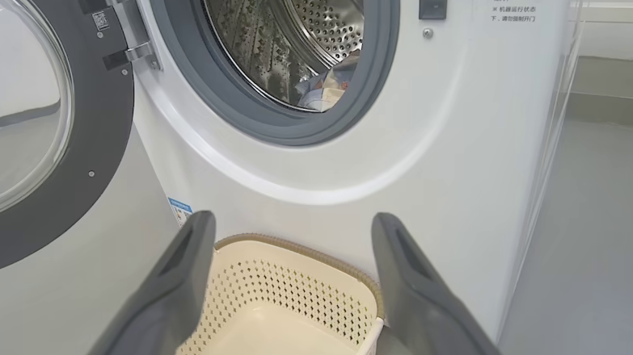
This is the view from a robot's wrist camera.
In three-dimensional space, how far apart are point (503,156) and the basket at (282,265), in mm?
Best guess: 371 mm.
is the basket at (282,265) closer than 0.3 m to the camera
Nope.
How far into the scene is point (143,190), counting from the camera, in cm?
Estimated at 105.3 cm.
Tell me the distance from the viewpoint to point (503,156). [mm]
Roughly 358 mm from the viewpoint.
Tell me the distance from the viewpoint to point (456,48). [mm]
Looks like 347 mm.
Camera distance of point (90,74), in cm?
Point (90,74) sits about 49.5 cm away.
